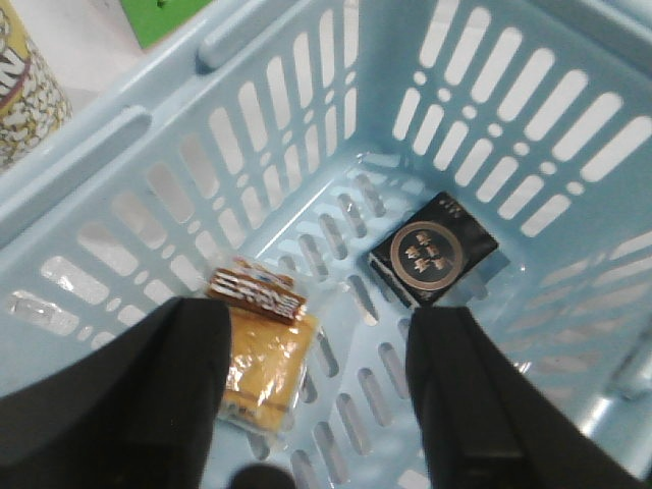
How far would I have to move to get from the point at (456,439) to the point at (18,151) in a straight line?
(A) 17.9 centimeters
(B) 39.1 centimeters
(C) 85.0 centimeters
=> (B) 39.1 centimeters
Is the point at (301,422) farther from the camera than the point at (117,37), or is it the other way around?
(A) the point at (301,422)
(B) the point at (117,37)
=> (B) the point at (117,37)
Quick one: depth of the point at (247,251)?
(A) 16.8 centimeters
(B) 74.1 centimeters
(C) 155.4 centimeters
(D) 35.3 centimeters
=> (D) 35.3 centimeters
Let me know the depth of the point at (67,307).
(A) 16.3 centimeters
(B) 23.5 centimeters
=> (B) 23.5 centimeters
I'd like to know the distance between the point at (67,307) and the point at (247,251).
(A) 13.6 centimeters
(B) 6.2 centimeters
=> (A) 13.6 centimeters
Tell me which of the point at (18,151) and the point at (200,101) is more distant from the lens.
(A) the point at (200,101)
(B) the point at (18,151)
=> (B) the point at (18,151)
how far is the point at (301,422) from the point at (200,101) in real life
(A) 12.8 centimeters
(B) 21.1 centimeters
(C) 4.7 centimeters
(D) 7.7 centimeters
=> (B) 21.1 centimeters
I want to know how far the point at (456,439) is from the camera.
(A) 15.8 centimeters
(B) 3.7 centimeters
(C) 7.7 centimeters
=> (C) 7.7 centimeters
